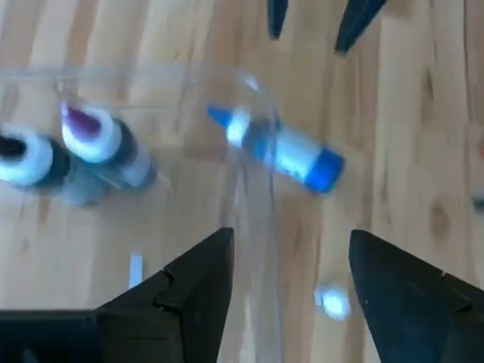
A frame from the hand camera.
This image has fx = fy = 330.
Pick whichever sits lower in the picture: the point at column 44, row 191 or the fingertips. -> In the picture, the fingertips appear lower than the point at column 44, row 191.
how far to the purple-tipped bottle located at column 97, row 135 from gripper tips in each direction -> The fingertips need to go 104 mm to the left, 21 mm up and 84 mm forward.
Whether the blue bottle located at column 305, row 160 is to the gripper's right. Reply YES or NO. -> YES.
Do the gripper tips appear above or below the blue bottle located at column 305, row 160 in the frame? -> In the frame, the gripper tips are below the blue bottle located at column 305, row 160.
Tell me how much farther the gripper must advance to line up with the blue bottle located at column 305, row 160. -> Approximately 158 mm.
